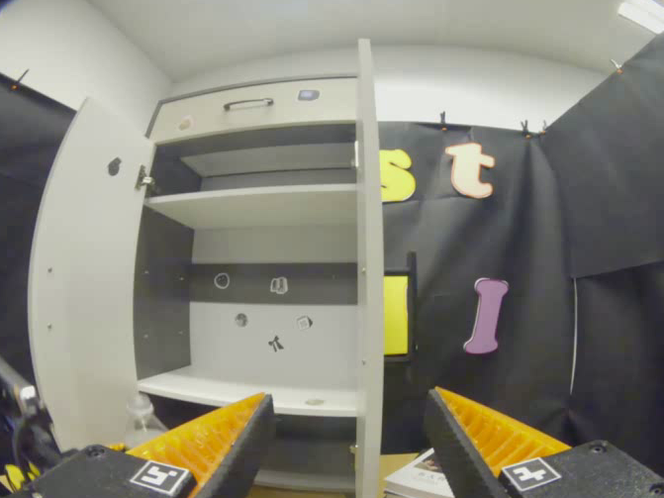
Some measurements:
The depth of the spot at x=398, y=141 is 1.168m.
Of the spot at x=136, y=77 and the spot at x=554, y=384, the shallower in depth is the spot at x=554, y=384.
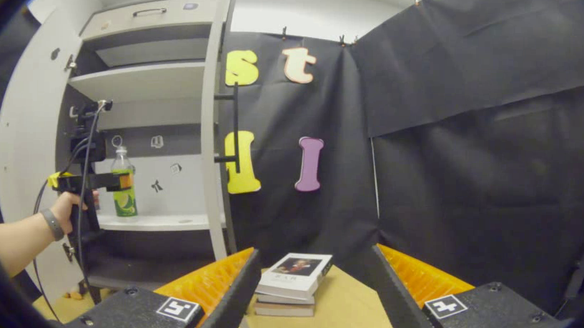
The depth of the spot at x=432, y=119 is 0.795m.
Of the spot at x=439, y=25 and the spot at x=382, y=240, the shallower in depth is the spot at x=439, y=25.
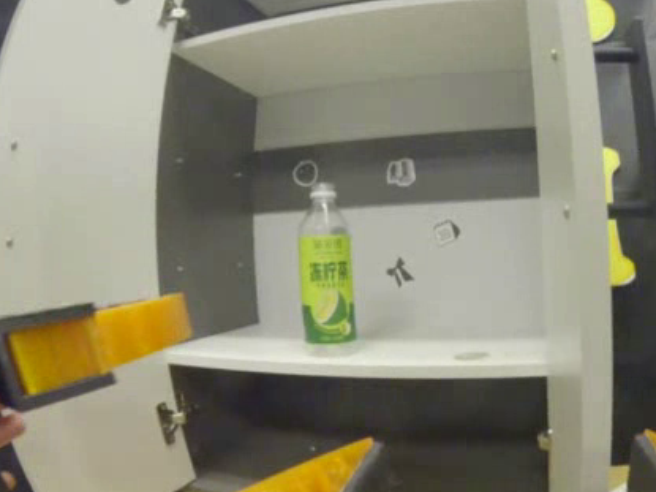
The depth of the spot at x=179, y=76 is 0.643m.
Of the spot at x=342, y=223 and the spot at x=584, y=486, the shallower in depth is the spot at x=584, y=486.
